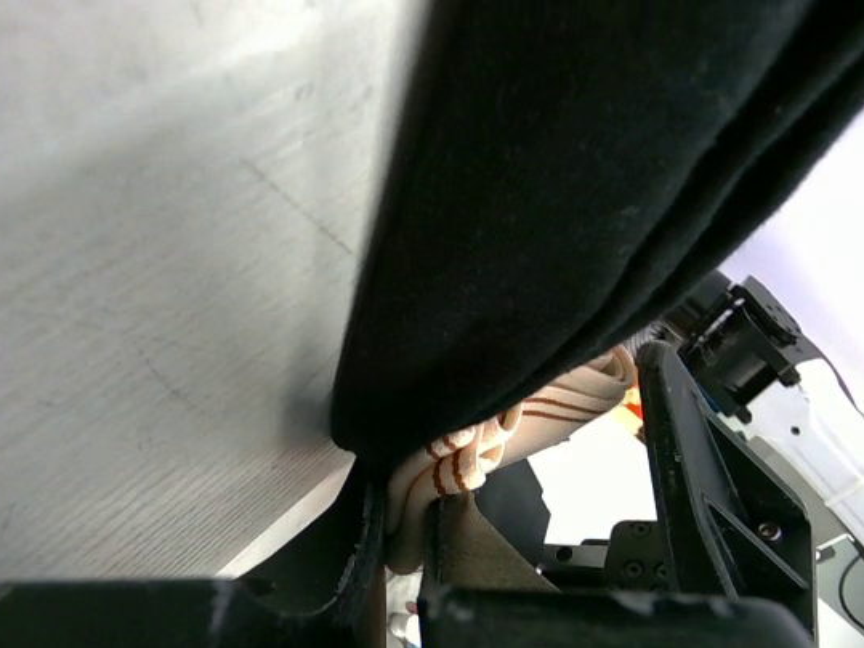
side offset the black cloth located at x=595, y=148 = right by 2.0 cm
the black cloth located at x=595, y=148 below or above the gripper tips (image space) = above
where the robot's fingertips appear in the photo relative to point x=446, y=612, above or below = above
